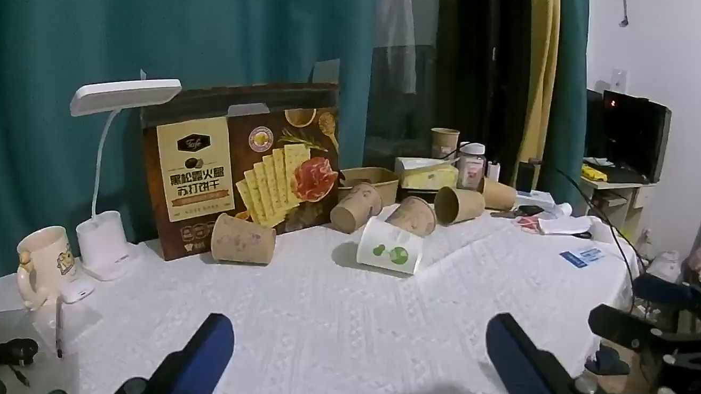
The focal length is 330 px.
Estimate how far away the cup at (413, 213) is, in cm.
56.3
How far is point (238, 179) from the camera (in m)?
0.493
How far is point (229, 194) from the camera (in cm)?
49.4
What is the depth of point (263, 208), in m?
0.536
